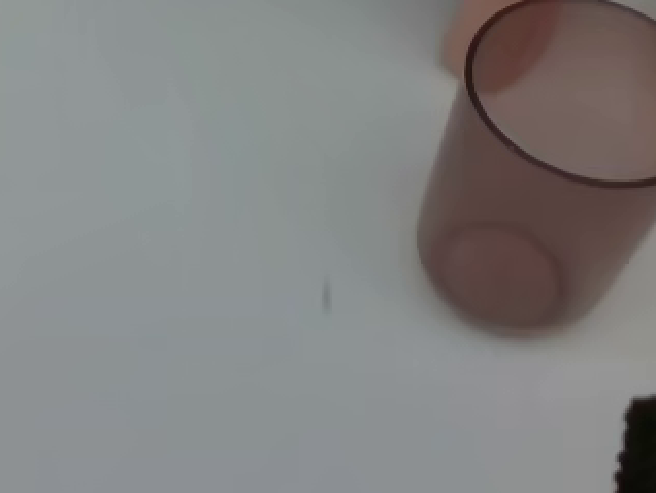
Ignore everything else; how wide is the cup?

approx. 64 millimetres

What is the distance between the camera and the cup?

approx. 379 millimetres

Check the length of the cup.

approx. 108 millimetres

